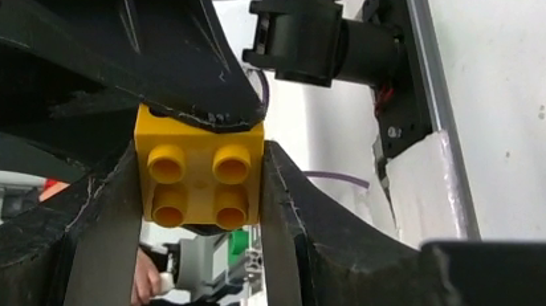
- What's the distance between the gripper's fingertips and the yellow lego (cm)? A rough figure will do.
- roughly 2cm
